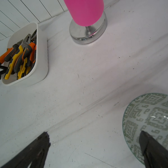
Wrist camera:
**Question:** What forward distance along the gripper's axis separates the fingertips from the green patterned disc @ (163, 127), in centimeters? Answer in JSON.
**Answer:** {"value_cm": 6.8}

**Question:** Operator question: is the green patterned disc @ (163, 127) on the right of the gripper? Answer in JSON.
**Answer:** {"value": true}

